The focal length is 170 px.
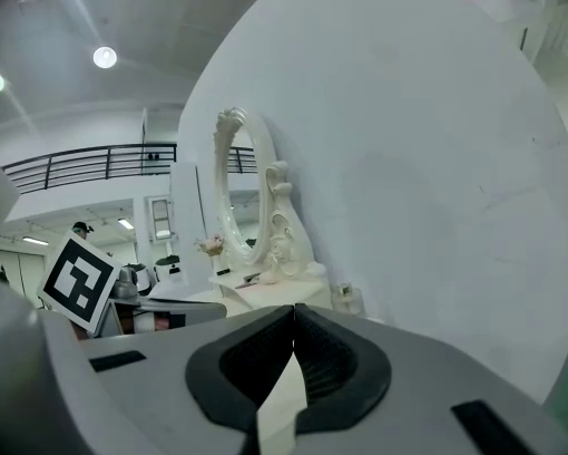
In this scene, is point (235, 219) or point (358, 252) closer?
point (358, 252)

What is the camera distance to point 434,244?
22.9 cm

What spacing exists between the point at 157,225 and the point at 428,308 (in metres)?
2.786

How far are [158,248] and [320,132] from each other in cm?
356.7

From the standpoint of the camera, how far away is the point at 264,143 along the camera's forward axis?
0.487m

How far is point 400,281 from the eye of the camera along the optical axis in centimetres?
28.5

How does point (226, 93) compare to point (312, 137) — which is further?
point (226, 93)

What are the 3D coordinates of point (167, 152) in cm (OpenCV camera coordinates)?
(-292.3, -183.8, 354.8)

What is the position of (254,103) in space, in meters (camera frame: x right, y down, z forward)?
(-0.131, -0.521, 0.607)

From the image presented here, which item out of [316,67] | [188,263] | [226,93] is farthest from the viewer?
[188,263]

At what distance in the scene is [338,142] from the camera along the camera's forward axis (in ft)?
1.157

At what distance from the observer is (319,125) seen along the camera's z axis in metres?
0.385

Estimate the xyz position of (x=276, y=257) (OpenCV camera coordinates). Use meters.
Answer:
(-0.021, 0.083, 0.469)

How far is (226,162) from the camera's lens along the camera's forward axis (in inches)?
33.66

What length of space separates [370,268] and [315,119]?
15.43 inches

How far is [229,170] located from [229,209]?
21.5cm

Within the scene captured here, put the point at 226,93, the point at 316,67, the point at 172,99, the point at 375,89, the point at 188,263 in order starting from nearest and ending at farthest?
the point at 375,89 → the point at 316,67 → the point at 226,93 → the point at 188,263 → the point at 172,99

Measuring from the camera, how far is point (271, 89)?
1.685 feet

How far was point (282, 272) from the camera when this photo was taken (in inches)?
19.27

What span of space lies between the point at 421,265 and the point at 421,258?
0.60 inches

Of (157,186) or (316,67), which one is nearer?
(316,67)

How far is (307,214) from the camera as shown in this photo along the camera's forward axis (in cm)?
46.2

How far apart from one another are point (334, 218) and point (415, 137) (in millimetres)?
243
